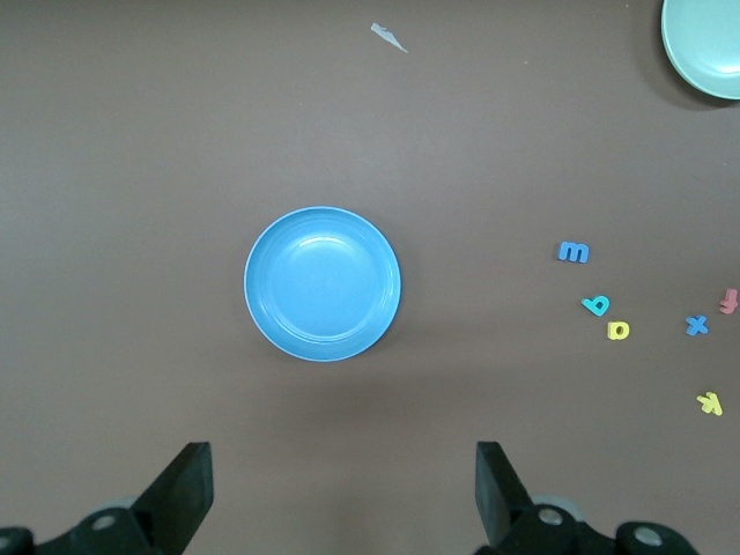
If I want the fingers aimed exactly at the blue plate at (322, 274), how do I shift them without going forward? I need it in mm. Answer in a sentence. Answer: To center the blue plate at (322, 274) on the tool axis, the gripper moves 58 millimeters left and 36 millimeters up.
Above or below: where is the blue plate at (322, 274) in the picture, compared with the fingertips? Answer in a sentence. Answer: The blue plate at (322, 274) appears above the fingertips in the picture.
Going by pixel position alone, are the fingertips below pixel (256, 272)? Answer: Yes.
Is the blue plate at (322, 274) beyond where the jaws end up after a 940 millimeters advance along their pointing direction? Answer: No
